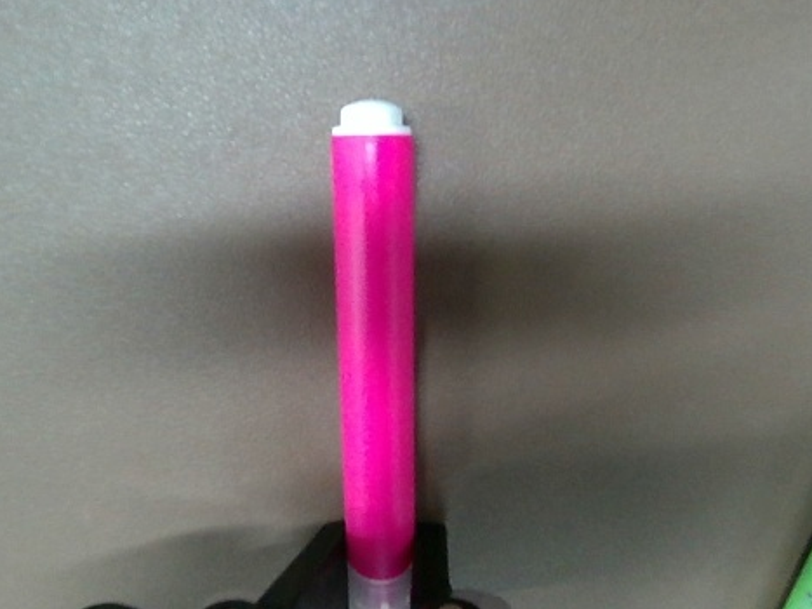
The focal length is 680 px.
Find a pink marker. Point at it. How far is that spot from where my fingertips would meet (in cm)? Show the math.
Where the fingertips would meet: pixel (373, 565), depth ≈ 16.4 cm
Pink marker: pixel (372, 145), depth ≈ 12.2 cm
Ahead = object depth - fingertip depth = 12.2 - 16.4 = -4.2 cm
Right of the fingertips ≈ 0.3 cm
Down from the fingertips ≈ -9.2 cm
Straight-line distance = sqrt(ahead^2 + right^2 + down^2) = sqrt((-4.2)^2 + 0.3^2 + (-9.2)^2) = 10.1 cm
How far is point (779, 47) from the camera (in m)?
0.138
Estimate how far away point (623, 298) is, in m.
0.148
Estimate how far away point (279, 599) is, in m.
0.125
